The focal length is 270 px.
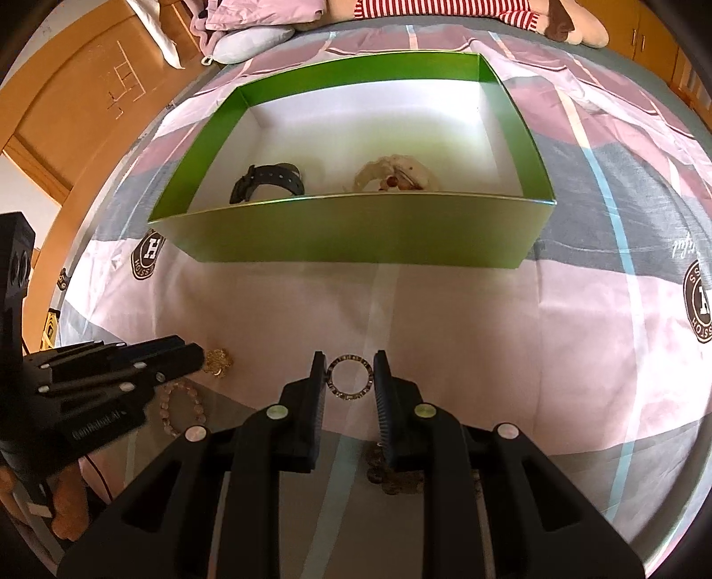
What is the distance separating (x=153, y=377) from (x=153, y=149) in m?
0.575

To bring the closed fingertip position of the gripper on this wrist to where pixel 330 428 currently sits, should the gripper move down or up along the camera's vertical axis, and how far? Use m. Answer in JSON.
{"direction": "down", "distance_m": 0.048}

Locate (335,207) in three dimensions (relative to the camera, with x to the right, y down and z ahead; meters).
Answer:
(-0.008, -0.043, 0.135)

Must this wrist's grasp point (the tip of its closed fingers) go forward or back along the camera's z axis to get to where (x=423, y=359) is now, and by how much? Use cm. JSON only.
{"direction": "forward", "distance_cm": 2.9}

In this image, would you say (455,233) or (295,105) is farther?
(295,105)

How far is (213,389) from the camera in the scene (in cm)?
18.2

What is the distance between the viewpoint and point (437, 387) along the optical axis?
5.92 inches

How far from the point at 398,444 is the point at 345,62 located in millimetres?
308

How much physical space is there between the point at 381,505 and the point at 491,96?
1.058ft

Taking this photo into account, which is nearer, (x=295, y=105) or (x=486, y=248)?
(x=486, y=248)

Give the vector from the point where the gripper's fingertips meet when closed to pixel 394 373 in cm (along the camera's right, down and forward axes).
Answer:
(2.5, 1.3, 3.0)

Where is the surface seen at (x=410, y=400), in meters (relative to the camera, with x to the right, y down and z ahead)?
(0.019, 0.036, 0.084)

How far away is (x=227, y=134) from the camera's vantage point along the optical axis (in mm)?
244

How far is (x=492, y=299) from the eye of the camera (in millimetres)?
161

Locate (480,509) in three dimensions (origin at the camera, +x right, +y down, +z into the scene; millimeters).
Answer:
(78, 132, 112)

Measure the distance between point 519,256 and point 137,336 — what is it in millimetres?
347

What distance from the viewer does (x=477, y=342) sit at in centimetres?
15.4

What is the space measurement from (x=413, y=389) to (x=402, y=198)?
3.29 inches

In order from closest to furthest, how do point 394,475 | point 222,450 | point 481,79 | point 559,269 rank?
point 222,450 < point 394,475 < point 559,269 < point 481,79

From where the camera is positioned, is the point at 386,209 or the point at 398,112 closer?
the point at 386,209

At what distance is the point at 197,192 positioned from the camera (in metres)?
0.220

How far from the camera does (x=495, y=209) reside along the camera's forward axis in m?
0.114

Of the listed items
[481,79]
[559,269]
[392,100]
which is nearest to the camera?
[559,269]

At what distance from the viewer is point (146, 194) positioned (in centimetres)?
33.0

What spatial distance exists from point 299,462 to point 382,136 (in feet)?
0.897

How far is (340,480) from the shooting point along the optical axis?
140mm

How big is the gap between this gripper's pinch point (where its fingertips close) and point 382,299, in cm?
6.2
